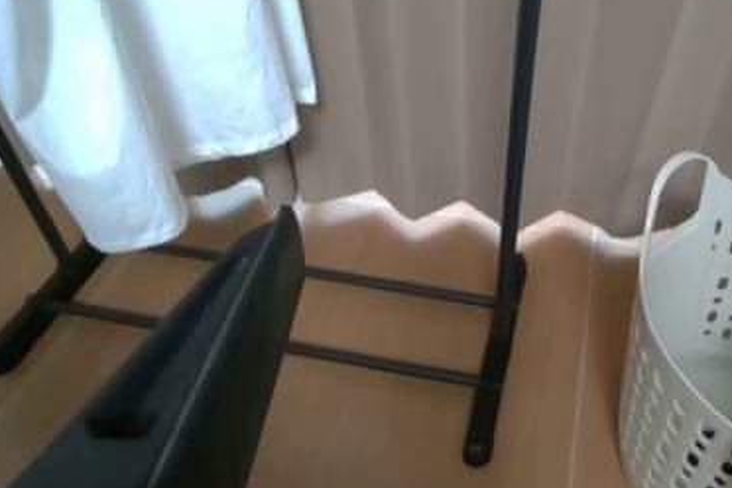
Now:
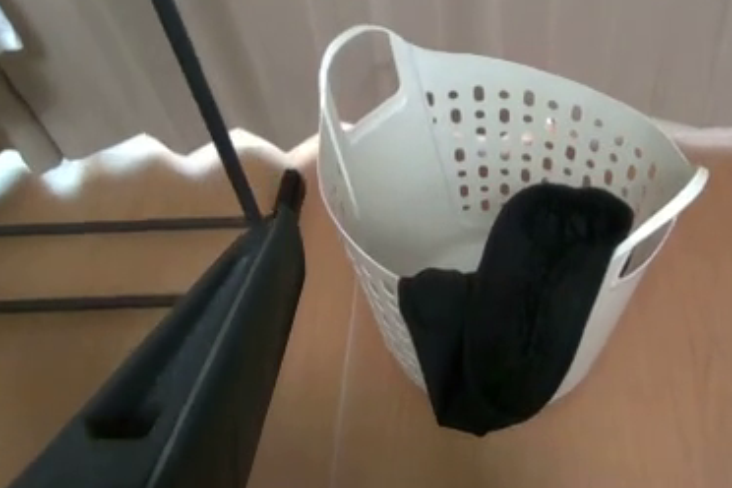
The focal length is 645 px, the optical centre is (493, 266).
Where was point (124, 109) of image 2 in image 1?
[367, 166]
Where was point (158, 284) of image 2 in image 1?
[380, 346]
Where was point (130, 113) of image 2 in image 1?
[371, 170]
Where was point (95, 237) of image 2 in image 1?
[321, 283]
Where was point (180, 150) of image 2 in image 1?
[407, 213]
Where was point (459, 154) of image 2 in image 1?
[723, 282]
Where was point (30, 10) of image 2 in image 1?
[326, 68]
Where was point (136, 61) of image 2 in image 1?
[405, 128]
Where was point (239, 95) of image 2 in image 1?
[481, 172]
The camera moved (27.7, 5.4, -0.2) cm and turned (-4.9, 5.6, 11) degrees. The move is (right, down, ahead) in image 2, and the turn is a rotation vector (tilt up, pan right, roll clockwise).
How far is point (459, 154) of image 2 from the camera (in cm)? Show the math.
Match in image 1: (723, 282)
Lens distortion: small
With the camera's turn undone = (723, 282) rotated by (4.9, -5.6, -11) degrees = (649, 190)
Parallax in x = 649 - 459 = 190 px
Pixels from centre = 649 - 493 = 156 px
Depth = (focal length * move right - pixels from centre * move ahead) / parallax = (645 * 27.7 - 156 * (-0.2)) / 190 = (17866.5 - (-31.2)) / 190 = 17897.7 / 190 = 94.2 cm
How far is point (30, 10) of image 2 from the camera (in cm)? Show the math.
Match in image 1: (326, 68)
Lens distortion: too large to triangulate
Estimated depth: about 96.5 cm
